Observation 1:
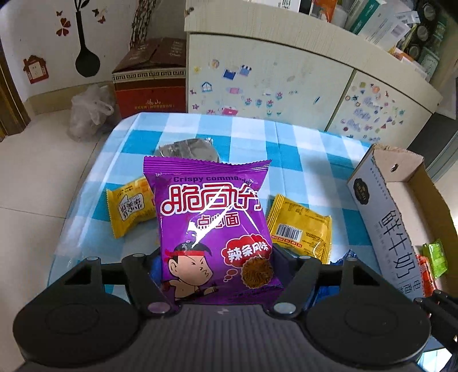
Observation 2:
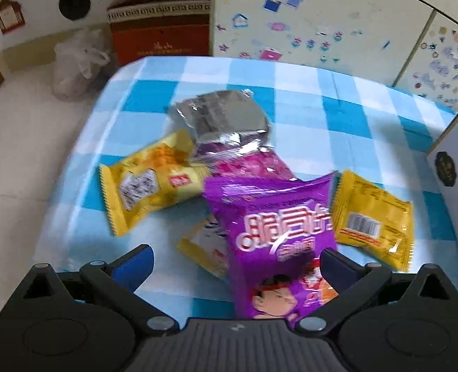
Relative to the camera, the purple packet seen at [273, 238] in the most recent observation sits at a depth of 13cm.
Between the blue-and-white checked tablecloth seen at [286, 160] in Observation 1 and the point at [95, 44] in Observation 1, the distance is 85cm.
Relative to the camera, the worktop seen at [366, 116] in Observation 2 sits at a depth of 26cm.
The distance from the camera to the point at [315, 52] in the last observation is 28cm.
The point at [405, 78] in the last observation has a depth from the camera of 29cm.
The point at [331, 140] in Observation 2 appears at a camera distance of 24cm.
